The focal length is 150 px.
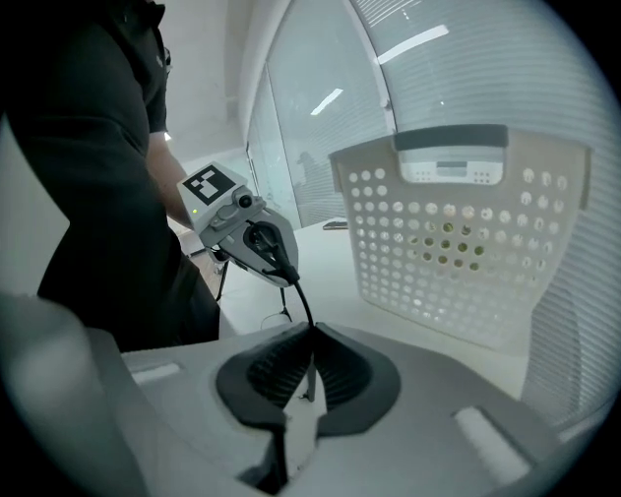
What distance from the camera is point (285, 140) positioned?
113.9 cm

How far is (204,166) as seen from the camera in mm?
163

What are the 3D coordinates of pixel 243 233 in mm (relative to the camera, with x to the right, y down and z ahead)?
(-88, -19, 185)

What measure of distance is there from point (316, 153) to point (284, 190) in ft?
2.863

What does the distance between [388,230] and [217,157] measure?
428.7 cm

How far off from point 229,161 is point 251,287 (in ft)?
13.290

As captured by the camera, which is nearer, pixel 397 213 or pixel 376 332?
pixel 397 213

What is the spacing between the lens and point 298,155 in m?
1.051

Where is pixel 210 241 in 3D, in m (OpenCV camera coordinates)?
(-0.127, -0.009, 0.168)

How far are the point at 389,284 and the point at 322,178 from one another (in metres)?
0.880

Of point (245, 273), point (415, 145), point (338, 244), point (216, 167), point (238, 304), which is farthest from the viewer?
point (338, 244)

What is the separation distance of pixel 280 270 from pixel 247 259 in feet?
0.141

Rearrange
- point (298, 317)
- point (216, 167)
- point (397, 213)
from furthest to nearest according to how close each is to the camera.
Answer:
point (298, 317) > point (216, 167) > point (397, 213)

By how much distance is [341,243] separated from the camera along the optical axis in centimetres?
47.4

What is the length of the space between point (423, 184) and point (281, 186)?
5.941 feet

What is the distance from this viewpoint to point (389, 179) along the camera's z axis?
0.118 metres

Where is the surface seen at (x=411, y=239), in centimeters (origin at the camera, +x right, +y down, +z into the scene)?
(9.9, -0.9, 12.8)

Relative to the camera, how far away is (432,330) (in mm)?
146

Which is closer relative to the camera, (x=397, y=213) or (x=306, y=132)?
(x=397, y=213)

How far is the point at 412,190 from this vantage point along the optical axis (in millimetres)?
107

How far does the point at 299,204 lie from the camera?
1.412 m

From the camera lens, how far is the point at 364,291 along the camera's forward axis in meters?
0.216
